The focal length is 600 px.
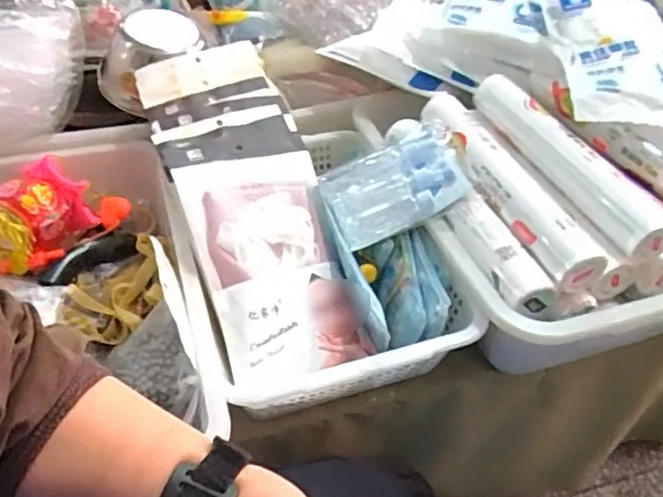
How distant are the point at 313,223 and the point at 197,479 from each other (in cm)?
39.3

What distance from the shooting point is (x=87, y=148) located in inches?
29.95

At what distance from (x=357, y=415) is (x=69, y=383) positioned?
41.0 centimetres

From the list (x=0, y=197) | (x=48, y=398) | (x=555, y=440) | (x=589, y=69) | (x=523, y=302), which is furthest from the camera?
(x=555, y=440)

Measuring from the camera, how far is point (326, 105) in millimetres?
877

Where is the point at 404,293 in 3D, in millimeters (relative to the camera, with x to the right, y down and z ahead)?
(79, 49, 665)

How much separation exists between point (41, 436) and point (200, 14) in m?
0.875

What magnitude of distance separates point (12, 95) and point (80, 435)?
50.1 cm

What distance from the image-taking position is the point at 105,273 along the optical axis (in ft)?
2.321

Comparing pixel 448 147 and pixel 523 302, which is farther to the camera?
pixel 448 147

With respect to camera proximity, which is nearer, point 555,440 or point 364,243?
point 364,243

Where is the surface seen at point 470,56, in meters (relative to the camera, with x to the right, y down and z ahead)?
(0.187, -0.260, 0.824)

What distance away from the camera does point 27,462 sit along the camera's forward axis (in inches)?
11.98

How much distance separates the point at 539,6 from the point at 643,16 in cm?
12.6

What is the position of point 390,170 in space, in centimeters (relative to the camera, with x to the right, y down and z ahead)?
(7.0, -9.2, 71.9)

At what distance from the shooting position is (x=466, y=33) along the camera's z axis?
81.9 centimetres

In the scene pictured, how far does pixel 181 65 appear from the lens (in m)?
0.753

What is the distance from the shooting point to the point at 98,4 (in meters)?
0.847

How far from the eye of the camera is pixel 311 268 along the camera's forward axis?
25.60 inches

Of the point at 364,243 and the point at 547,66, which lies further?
the point at 547,66

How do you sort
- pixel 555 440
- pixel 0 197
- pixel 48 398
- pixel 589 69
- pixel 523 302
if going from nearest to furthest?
pixel 48 398, pixel 523 302, pixel 0 197, pixel 589 69, pixel 555 440

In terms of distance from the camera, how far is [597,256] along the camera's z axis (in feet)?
1.942

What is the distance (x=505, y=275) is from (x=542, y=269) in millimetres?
35
